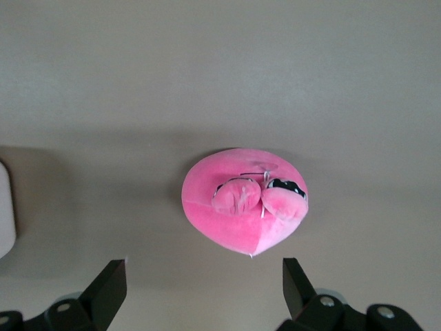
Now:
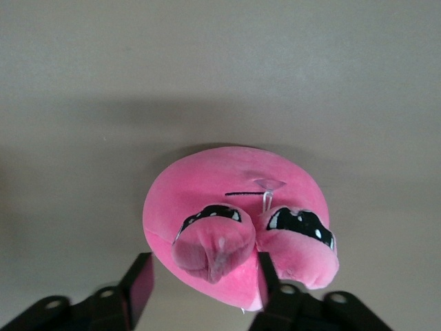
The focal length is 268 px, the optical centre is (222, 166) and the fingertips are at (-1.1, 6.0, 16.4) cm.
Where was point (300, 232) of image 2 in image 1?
[285, 188]
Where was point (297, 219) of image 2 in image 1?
[284, 183]
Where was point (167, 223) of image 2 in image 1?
[203, 193]
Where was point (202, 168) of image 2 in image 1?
[224, 159]
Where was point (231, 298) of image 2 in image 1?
[244, 241]
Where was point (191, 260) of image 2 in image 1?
[225, 203]
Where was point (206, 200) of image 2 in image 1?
[229, 177]
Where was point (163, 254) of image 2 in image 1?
[199, 215]
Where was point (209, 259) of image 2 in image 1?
[236, 199]
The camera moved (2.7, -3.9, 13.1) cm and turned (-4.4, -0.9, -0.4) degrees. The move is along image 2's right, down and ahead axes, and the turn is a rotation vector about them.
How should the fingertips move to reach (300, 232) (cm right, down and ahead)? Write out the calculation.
Same point in image 1: (285, 188)
Lens distortion: small
With the camera's turn undone = (285, 188) rotated by (4.4, 0.9, 0.4) degrees = (289, 168)
Shift in y = 168 - 232 = -64 px
Pixels from centre = 168 - 166 = 2 px
Depth = (focal length · move down - pixels from centre · move ahead) / shift = (268 · (-3.9) - 2 · 13.1) / (-64) = (-1045.2 - 26.2) / (-64) = -1071.4 / (-64) = 16.7 cm
Right of the camera = (x - centre x) · depth / focal length = (300 - 222) · 16.7 / 268 = 4.9 cm
Down from the camera = (y - centre y) · depth / focal length = (232 - 166) · 16.7 / 268 = 4.1 cm
Offset = (right, down, depth) - fingertips = (4.9, 4.1, 16.7) - (-1.1, 6.0, 16.4) = (6.0, -1.9, 0.3) cm
Between the fingers? no
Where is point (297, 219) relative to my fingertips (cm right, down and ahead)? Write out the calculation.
Same point in image 1: (284, 183)
Lens distortion: small
With the camera's turn undone = (284, 183) rotated by (4.4, 0.9, 0.4) degrees = (288, 163)
Shift in y = 163 - 219 = -56 px
Pixels from centre = 163 - 166 = -3 px
Depth = (focal length · move down - pixels from centre · move ahead) / shift = (268 · (-3.9) - (-3) · 13.1) / (-56) = (-1045.2 - (-39.3)) / (-56) = -1005.9 / (-56) = 18.0 cm
Right of the camera = (x - centre x) · depth / focal length = (297 - 222) · 18.0 / 268 = 5.0 cm
Down from the camera = (y - centre y) · depth / focal length = (219 - 166) · 18.0 / 268 = 3.6 cm
Offset = (right, down, depth) - fingertips = (5.0, 3.6, 18.0) - (-1.1, 6.0, 16.4) = (6.1, -2.4, 1.6) cm
Between the fingers? no
